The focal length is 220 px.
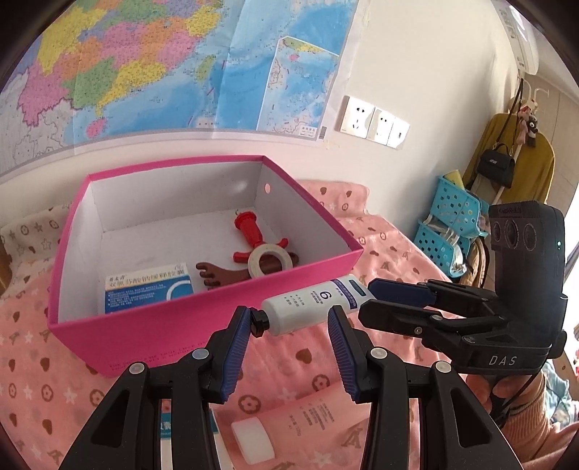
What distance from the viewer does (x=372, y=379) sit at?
6.8 cm

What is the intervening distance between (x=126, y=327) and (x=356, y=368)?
144 millimetres

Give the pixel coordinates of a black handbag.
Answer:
(496,165)

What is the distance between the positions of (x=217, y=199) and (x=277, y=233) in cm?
12.0

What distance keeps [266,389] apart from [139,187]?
0.32m

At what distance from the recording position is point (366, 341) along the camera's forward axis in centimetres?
8.6

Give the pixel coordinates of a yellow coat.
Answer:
(535, 162)

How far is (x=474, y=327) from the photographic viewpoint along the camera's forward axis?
0.297ft

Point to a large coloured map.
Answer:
(174, 69)

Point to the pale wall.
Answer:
(416, 72)

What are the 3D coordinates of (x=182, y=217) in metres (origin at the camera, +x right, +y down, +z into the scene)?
(-0.183, -0.063, 0.343)

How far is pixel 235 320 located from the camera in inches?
4.04

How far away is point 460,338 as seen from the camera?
8.7 centimetres

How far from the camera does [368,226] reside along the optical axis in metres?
0.50

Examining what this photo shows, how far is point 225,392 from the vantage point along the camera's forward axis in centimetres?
6.7

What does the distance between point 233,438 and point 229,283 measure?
0.18 metres

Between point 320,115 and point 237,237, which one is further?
point 320,115

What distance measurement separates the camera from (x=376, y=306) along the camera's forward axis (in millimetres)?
123

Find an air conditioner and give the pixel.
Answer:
[521,40]

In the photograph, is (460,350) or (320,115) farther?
(320,115)

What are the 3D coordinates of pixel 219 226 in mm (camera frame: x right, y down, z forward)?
(-116, -47, 352)
